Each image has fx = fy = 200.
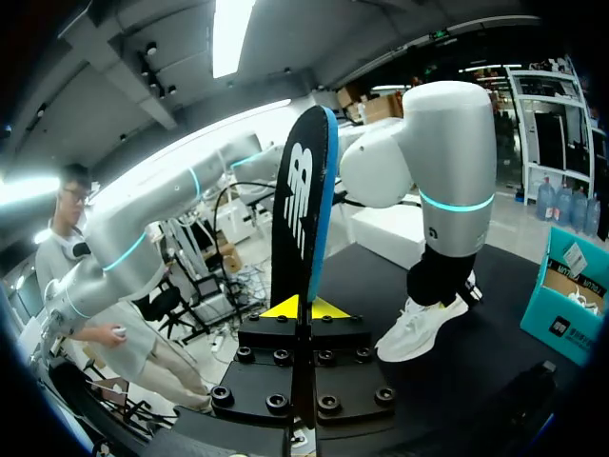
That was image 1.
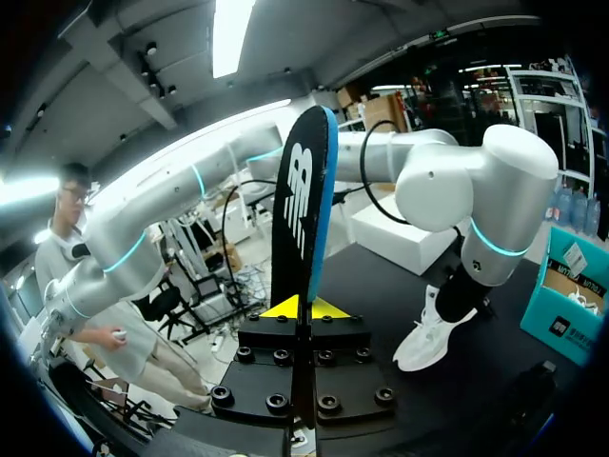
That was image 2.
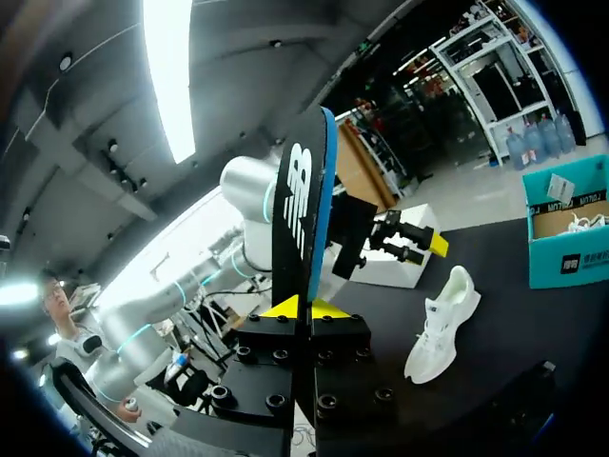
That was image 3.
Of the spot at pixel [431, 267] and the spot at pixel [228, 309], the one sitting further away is the spot at pixel [228, 309].
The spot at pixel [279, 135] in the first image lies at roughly four hundred sixty-eight centimetres from the camera.
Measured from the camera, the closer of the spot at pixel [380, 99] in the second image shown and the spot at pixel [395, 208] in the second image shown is the spot at pixel [395, 208] in the second image shown.
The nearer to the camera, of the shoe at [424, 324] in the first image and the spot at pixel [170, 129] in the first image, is the shoe at [424, 324] in the first image.
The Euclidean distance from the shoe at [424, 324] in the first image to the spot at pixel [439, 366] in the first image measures fourteen centimetres.
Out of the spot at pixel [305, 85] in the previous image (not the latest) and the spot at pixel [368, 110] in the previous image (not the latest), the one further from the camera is the spot at pixel [305, 85] in the previous image (not the latest).
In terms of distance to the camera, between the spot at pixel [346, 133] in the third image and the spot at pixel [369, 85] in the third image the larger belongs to the spot at pixel [369, 85] in the third image.
